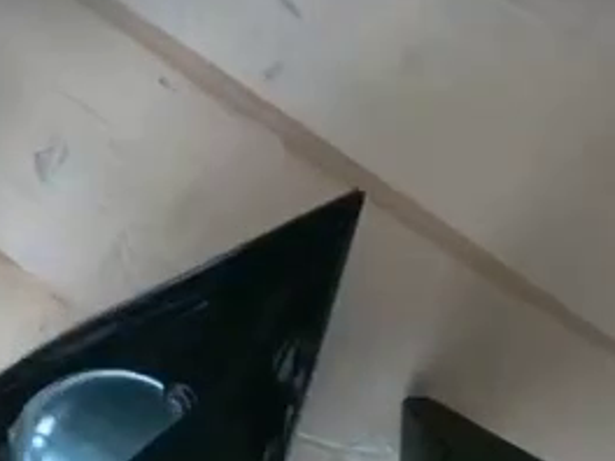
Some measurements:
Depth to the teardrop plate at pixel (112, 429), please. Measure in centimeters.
10.3cm.
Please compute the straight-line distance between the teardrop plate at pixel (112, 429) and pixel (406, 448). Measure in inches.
1.6in.
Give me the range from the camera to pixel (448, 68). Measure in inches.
3.7in.
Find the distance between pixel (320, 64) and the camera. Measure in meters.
0.095m.
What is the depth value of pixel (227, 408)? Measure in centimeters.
9.9cm.
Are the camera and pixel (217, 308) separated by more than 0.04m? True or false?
True.
